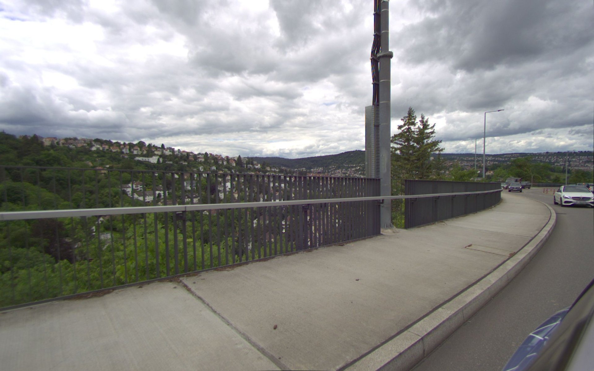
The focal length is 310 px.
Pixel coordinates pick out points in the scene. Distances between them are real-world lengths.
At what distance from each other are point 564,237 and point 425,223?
379 centimetres

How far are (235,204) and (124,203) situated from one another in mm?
1360

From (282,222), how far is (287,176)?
737 millimetres

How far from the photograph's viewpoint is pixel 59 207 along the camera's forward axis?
10.0 feet

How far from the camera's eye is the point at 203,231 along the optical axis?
11.7 meters

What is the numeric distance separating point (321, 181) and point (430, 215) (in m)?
5.18

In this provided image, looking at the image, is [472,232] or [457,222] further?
[457,222]

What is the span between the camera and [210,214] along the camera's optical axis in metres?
4.31

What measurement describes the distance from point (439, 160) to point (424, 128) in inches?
360

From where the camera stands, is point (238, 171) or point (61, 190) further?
point (238, 171)

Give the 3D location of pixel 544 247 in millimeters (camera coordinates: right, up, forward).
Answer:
(5887, -1480, 7203)

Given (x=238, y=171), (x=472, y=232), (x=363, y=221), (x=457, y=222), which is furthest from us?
(x=457, y=222)

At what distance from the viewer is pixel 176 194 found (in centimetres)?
389

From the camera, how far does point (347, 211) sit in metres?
6.27

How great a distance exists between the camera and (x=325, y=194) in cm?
583

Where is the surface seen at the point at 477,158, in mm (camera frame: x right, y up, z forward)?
(39388, 4838, 65460)

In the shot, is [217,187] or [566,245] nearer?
[217,187]

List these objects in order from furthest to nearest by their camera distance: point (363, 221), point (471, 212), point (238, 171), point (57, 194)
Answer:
point (471, 212) → point (363, 221) → point (238, 171) → point (57, 194)

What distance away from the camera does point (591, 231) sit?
9.63 metres

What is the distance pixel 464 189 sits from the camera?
1171 centimetres

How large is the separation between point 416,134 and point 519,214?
92.6 feet

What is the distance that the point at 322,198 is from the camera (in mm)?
5478

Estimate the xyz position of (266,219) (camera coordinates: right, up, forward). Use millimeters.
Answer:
(-419, -557, 4805)
